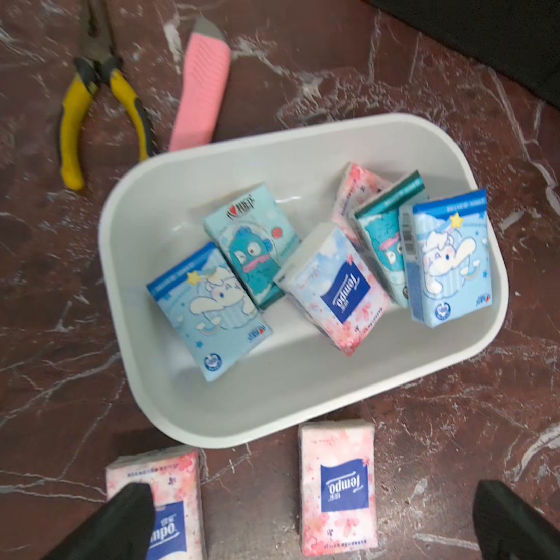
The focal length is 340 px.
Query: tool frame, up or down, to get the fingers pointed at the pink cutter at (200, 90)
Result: up
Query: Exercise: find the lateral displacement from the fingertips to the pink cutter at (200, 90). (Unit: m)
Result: 0.089 left
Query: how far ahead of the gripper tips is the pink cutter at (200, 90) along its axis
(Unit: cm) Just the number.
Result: 24.9
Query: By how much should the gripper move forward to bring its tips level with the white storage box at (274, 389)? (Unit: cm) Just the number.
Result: 12.9
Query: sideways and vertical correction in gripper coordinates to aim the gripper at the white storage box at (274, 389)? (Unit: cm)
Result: 2.8 left; 7.3 down
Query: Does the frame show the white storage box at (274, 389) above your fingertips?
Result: yes
